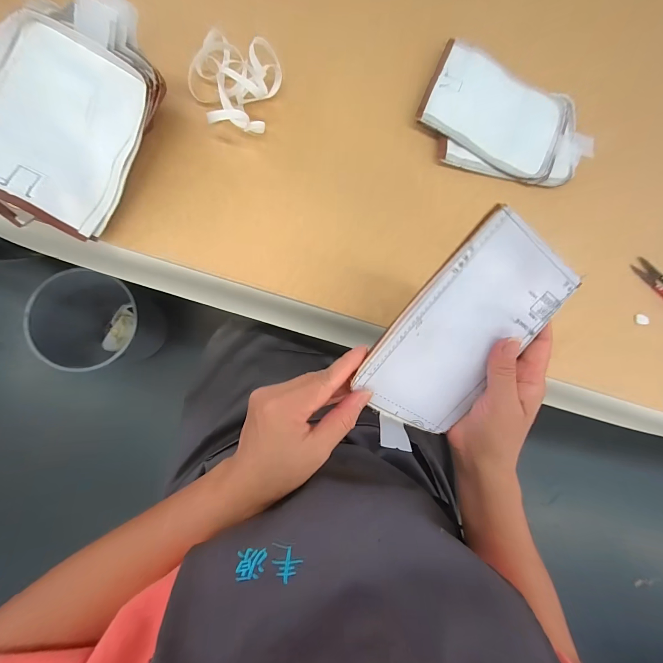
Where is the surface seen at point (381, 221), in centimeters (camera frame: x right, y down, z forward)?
(5.9, -13.2, 37.2)

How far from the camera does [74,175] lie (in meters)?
0.308

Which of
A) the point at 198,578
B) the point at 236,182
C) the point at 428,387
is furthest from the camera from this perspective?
the point at 236,182

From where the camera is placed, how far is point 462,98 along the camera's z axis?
0.388 meters

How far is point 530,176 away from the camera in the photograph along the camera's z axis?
1.297 feet

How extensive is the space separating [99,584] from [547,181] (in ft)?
2.004

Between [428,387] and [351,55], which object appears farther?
[351,55]

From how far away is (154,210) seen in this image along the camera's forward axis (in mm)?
354

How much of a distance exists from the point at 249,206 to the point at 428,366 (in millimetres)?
277

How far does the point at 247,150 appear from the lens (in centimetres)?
37.8

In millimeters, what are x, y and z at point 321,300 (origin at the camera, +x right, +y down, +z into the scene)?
(-11, -36, 354)

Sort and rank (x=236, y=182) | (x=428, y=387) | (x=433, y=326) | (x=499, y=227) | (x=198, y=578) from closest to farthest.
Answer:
(x=198, y=578) → (x=499, y=227) → (x=433, y=326) → (x=428, y=387) → (x=236, y=182)

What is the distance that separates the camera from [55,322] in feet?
2.709

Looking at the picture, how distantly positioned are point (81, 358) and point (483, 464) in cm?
108.3

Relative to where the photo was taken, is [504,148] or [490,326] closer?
[490,326]

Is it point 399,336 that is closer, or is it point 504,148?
point 399,336

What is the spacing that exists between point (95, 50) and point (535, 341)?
0.493 meters

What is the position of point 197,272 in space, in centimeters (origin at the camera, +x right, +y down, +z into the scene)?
(-15.3, -6.7, 35.4)

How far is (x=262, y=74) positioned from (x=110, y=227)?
240mm

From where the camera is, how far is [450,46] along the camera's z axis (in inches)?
15.37

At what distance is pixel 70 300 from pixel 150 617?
96.4cm

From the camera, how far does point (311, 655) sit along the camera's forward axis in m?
0.147

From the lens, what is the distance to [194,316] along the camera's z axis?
1.086 metres
